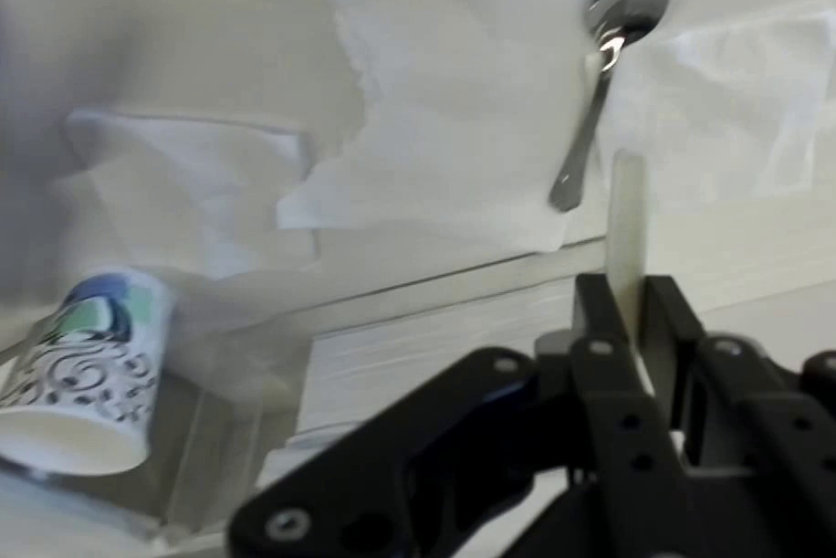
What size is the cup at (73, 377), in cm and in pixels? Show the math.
True size ≈ 12.3 cm
Opposite edges: (58, 472), (91, 277)
Size in pixels = √((91 - 58)² + (472 - 277)²) = 198 px
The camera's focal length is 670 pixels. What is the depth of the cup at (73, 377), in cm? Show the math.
Depth = focal length · true size / size in pixels = 670 · 12.3 / 198 = 41.6 cm
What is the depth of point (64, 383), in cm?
37.8
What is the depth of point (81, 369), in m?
0.39
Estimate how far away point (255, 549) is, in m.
0.08
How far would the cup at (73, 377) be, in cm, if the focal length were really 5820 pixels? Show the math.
Depth = focal length · true size / size in pixels = 5820 · 12.3 / 198 = 361.5 cm
